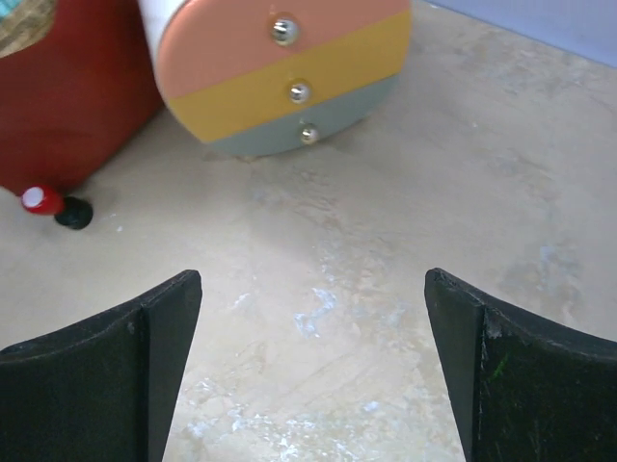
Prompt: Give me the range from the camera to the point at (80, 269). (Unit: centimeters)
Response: 48.0 cm from the camera.

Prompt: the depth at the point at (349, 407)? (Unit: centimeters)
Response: The depth is 40.7 cm.

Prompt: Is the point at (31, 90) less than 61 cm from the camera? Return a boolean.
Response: True

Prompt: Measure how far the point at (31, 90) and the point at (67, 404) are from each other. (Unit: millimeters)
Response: It's about 347 mm.

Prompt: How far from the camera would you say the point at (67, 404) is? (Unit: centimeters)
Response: Roughly 7.0 cm from the viewpoint.

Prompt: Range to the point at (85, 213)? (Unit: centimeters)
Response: About 48.3 cm from the camera.

